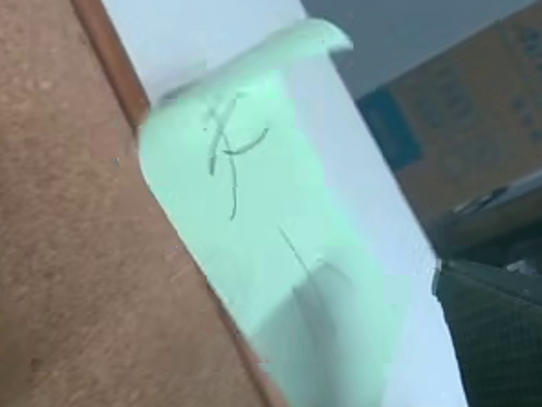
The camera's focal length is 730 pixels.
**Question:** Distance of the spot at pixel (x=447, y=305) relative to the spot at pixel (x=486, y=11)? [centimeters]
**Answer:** 63.1 centimeters.

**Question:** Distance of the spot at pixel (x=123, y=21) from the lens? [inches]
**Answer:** 12.5 inches.

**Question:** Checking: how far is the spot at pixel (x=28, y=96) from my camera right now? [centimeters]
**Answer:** 22.0 centimeters.

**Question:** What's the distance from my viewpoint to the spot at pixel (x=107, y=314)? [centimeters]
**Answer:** 20.9 centimeters.

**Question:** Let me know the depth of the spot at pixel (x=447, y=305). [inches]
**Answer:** 4.2 inches.

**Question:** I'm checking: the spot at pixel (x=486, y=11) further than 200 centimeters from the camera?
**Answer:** No.

